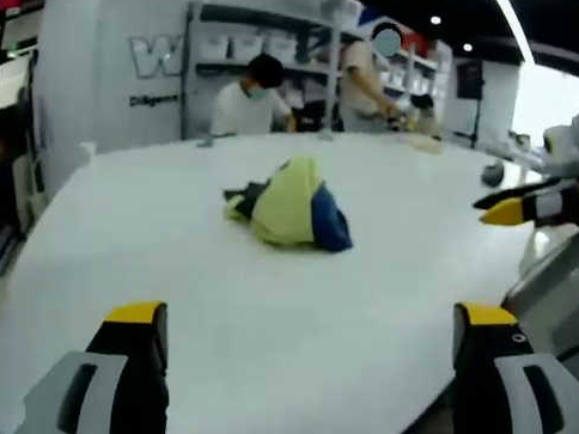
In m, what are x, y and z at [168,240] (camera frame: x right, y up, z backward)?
(-0.201, -0.042, -0.387)

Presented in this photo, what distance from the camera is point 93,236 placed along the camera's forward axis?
0.366 meters

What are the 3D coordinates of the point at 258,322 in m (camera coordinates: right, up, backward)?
(-0.035, -0.116, -0.264)

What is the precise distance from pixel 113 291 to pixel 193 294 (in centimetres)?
11.8

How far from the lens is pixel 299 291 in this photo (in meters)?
0.312

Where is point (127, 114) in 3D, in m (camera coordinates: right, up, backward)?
(-1.697, 1.004, -2.078)

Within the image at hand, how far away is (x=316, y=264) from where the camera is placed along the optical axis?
0.362m

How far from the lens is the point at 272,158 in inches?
33.93

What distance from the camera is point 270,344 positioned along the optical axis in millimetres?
238

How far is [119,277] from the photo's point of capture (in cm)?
29.3

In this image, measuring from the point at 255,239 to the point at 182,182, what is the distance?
1.080ft

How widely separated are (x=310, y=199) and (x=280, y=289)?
0.154 meters

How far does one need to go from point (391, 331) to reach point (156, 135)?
279.0 centimetres

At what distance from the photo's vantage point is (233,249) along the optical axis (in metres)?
0.385

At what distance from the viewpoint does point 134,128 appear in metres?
2.187

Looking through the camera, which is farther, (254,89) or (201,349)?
(254,89)

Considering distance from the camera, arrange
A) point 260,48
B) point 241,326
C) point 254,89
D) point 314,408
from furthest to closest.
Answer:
point 260,48
point 254,89
point 241,326
point 314,408

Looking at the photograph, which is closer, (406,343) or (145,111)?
(406,343)

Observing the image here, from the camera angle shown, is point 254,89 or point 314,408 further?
point 254,89

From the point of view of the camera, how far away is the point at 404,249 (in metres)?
0.401

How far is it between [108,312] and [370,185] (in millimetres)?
659

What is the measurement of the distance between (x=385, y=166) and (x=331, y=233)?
0.601 metres

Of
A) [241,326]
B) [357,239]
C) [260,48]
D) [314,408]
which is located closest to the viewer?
[314,408]
